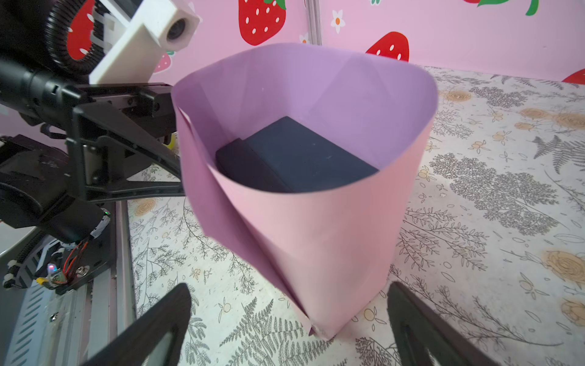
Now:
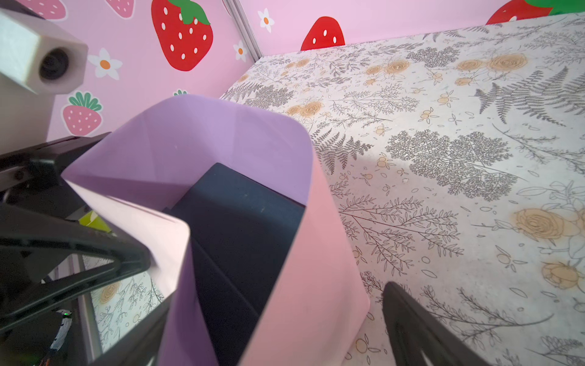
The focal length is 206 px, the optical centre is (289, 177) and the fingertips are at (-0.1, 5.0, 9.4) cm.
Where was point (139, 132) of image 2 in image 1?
[240, 67]
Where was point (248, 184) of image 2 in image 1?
[317, 138]
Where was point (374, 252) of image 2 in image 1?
[398, 245]
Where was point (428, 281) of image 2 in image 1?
[445, 282]
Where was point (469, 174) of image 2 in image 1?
[509, 207]
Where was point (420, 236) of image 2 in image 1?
[446, 244]
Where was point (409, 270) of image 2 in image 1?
[429, 268]
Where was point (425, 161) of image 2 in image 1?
[467, 184]
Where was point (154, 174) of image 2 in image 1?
[239, 107]
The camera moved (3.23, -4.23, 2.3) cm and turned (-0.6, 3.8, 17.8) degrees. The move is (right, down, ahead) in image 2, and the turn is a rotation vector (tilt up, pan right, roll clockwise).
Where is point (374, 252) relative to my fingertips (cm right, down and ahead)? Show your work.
Same point in image 1: (398, 245)
Lens distortion: small
Corrected for the turn = (398, 245) rotated by (0.6, -3.8, -17.8) degrees = (395, 207)
Disparity in y = 207 − 252 = -45 px
Pixels from centre = 207 − 177 = 30 px
Depth = (focal length × move down − pixels from centre × move ahead) ÷ disparity = (206 × (-4.23) − 30 × 2.3) ÷ (-45) = (-871.38 − 69) ÷ (-45) = -940.38 ÷ (-45) = 20.9 cm
Right of the camera ≈ 8.6 cm
Down from the camera ≈ 7.1 cm
From the fingertips = (right, down, depth) − fingertips = (8.6, 7.1, 20.9) − (-0.1, 5.0, 9.4) = (8.7, 2.1, 11.5) cm
Between the fingers? no
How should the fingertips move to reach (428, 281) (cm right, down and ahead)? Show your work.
Same point in image 1: (445, 282)
Lens distortion: small
Corrected for the turn = (445, 282) rotated by (0.6, -3.8, -17.8) degrees = (447, 226)
Disparity in y = 226 − 281 = -55 px
Pixels from centre = 226 − 177 = 49 px
Depth = (focal length × move down − pixels from centre × move ahead) ÷ disparity = (206 × (-4.23) − 49 × 2.3) ÷ (-55) = (-871.38 − 112.7) ÷ (-55) = -984.08 ÷ (-55) = 17.9 cm
Right of the camera ≈ 12.1 cm
Down from the camera ≈ 8.5 cm
From the fingertips = (right, down, depth) − fingertips = (12.1, 8.5, 17.9) − (-0.1, 5.0, 9.4) = (12.2, 3.5, 8.5) cm
Between the fingers? no
